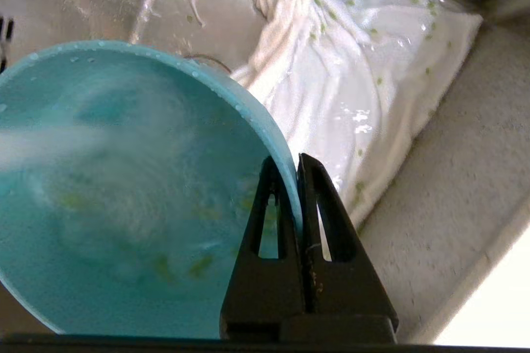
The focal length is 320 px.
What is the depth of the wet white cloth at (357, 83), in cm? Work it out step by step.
Physical size: about 23.8 cm
Endpoints: (265, 27), (424, 124)
Size in pixels = sqrt((424 - 265)^2 + (124 - 27)^2) = 186 px
Depth = focal length * physical size / size in pixels = 320 * 23.8 / 186 = 40.9 cm
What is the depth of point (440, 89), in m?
0.40
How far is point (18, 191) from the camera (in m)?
0.14
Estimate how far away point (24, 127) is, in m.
0.13
